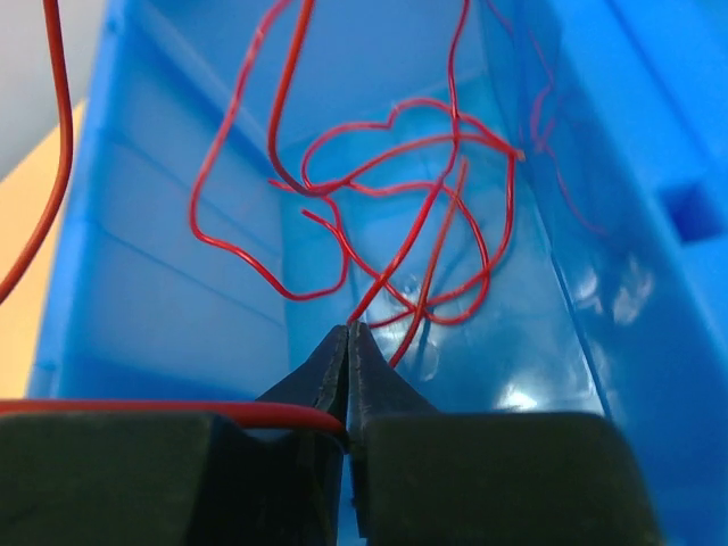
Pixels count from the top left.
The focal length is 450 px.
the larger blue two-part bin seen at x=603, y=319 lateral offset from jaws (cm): right 7
